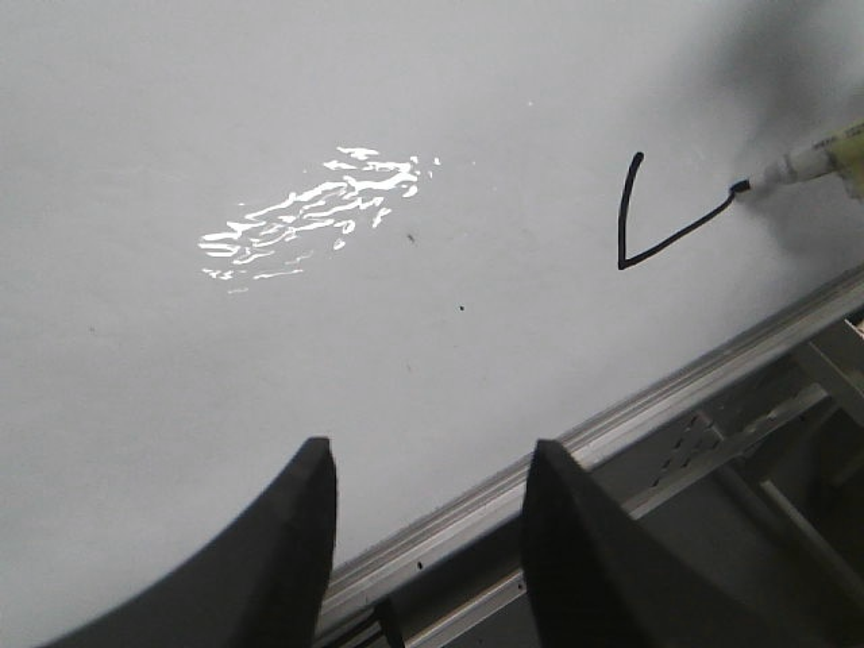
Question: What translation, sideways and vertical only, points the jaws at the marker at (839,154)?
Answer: Right by 162 millimeters and up by 32 millimeters.

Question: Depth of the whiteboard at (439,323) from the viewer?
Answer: 251 millimeters.

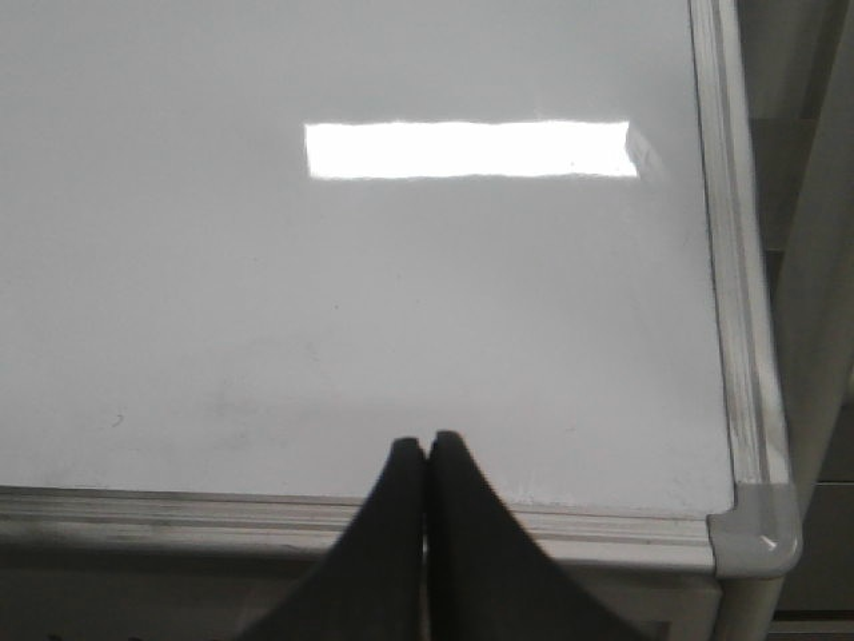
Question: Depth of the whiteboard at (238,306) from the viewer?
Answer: 257 millimeters.

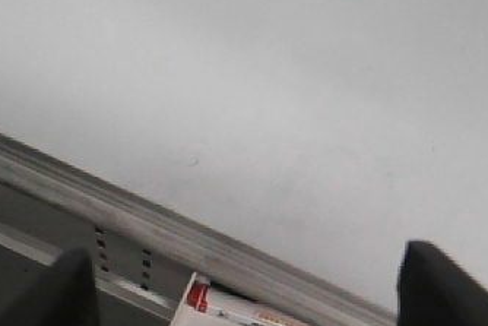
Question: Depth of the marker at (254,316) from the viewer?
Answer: 425 millimeters.

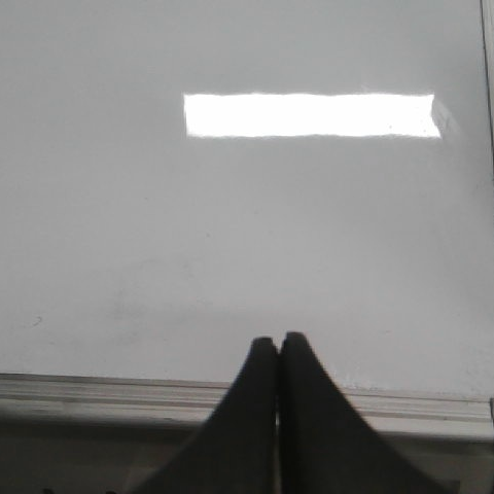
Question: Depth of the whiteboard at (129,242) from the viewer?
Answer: 256 millimeters.

